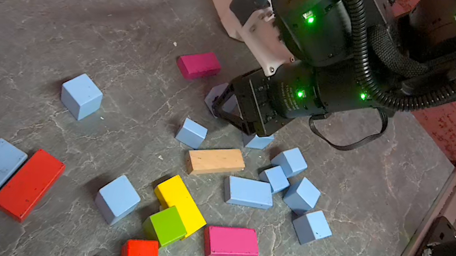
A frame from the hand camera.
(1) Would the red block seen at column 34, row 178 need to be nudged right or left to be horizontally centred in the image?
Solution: right
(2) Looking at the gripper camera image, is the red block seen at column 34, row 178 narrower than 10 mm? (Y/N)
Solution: N
